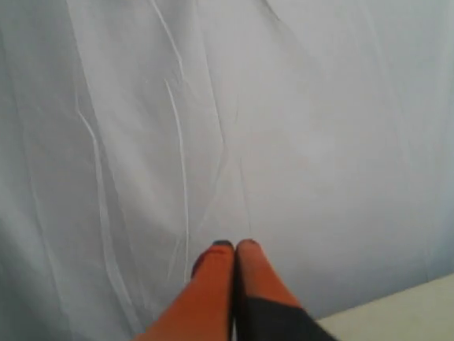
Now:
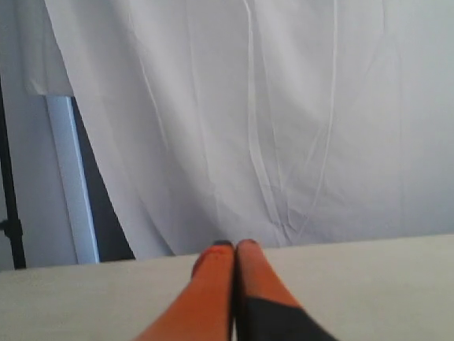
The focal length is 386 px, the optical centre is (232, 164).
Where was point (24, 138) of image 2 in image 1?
out of view
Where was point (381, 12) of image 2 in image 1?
[220, 134]
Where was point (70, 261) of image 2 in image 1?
out of view
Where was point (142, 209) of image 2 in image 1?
out of view
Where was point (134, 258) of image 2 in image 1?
out of view
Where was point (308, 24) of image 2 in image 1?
[156, 146]
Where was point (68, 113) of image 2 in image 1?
out of view
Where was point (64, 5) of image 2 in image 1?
out of view
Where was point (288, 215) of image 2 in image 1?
hidden
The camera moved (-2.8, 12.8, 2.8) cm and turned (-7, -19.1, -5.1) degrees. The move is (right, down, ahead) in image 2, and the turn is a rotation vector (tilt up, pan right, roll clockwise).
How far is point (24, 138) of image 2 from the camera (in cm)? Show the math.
Same point in image 1: out of view, so can't triangulate
Estimated depth ~ 90.5 cm
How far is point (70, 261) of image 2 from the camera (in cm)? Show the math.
Same point in image 1: out of view, so can't triangulate
Estimated depth ~ 105.0 cm
